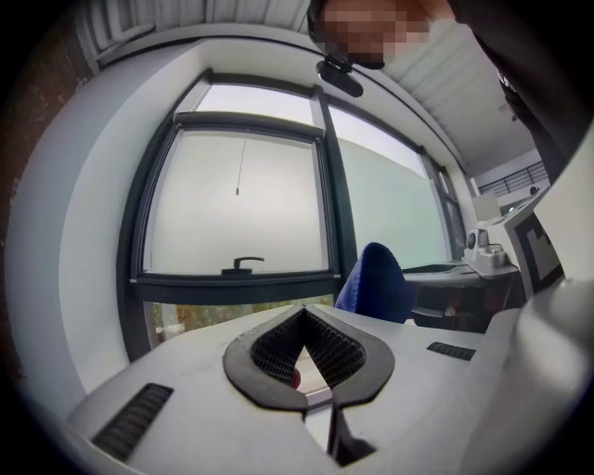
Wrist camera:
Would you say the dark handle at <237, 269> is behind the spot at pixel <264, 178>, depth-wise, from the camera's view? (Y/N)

N

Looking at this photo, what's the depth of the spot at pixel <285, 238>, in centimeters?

60.6 centimeters

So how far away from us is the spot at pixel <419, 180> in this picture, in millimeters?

1160 millimeters

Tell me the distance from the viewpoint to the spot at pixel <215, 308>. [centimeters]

49.3 centimeters

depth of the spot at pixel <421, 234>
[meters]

0.984 meters

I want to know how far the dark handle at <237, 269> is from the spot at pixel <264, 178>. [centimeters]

42.4 centimeters

